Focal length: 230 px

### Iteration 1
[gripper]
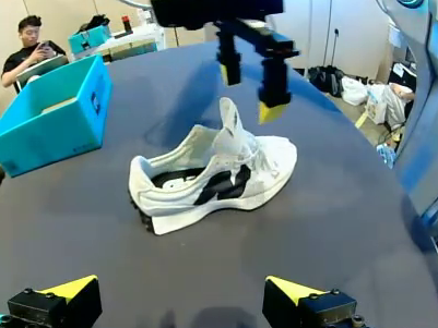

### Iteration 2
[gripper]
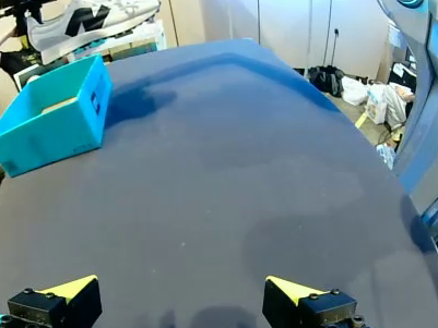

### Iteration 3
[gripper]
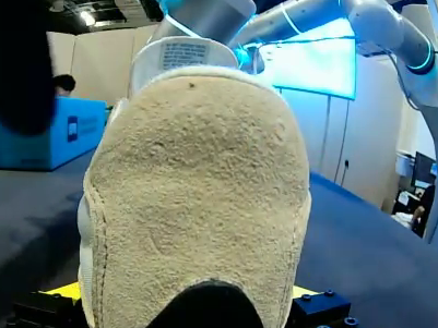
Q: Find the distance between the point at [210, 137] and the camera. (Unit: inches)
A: About 2.6 in
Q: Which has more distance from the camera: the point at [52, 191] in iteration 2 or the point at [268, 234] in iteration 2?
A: The point at [52, 191] in iteration 2
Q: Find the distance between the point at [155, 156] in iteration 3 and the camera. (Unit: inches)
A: About 2.5 in
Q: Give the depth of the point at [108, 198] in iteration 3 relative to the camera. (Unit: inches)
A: About 2.4 in
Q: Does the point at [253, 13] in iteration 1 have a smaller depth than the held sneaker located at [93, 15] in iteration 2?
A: Yes
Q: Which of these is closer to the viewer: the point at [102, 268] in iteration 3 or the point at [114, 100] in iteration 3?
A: The point at [102, 268] in iteration 3
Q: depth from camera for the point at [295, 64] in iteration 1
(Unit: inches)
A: About 91.9 in
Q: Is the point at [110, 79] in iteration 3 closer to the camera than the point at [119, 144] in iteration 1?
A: No
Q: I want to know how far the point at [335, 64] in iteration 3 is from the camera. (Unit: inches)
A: About 56.9 in
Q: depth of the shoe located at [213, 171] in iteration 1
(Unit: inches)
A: About 12.3 in
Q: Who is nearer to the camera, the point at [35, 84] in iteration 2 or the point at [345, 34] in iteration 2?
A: The point at [35, 84] in iteration 2
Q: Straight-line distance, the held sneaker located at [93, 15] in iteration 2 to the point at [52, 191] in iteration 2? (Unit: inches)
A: About 15.3 in
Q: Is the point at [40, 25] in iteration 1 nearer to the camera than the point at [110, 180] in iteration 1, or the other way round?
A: The point at [110, 180] in iteration 1
